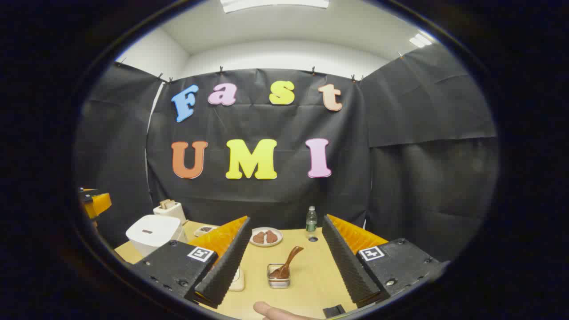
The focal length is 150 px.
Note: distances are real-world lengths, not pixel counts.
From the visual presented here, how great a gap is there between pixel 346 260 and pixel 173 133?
123.7cm

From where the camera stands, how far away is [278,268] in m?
0.358

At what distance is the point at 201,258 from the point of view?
53 mm

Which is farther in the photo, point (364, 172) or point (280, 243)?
point (364, 172)

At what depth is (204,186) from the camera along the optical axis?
0.872 m

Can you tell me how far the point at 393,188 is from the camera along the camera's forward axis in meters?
0.725

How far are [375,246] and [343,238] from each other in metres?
0.032

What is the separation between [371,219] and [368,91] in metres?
1.167

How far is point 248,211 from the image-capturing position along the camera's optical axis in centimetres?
91.5

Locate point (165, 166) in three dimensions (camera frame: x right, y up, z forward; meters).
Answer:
(-0.926, -0.019, 0.794)

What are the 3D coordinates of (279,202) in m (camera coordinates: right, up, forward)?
(-0.040, -0.296, 0.939)

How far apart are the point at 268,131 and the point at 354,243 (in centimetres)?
94.9

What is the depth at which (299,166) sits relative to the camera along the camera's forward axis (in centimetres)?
95.7

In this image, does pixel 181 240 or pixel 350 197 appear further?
pixel 350 197

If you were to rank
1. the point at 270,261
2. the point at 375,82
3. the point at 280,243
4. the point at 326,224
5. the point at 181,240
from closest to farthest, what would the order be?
the point at 326,224 < the point at 181,240 < the point at 270,261 < the point at 280,243 < the point at 375,82

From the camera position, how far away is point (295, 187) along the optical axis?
94.7cm

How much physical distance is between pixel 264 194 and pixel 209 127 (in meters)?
0.671

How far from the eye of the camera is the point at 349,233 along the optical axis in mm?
99

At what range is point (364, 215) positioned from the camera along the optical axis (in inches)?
37.80

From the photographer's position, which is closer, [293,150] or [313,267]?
[313,267]

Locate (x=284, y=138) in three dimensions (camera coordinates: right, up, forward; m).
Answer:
(-0.007, 0.199, 0.971)

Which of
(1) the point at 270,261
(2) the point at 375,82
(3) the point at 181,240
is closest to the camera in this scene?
(3) the point at 181,240

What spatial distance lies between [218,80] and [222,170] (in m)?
0.835
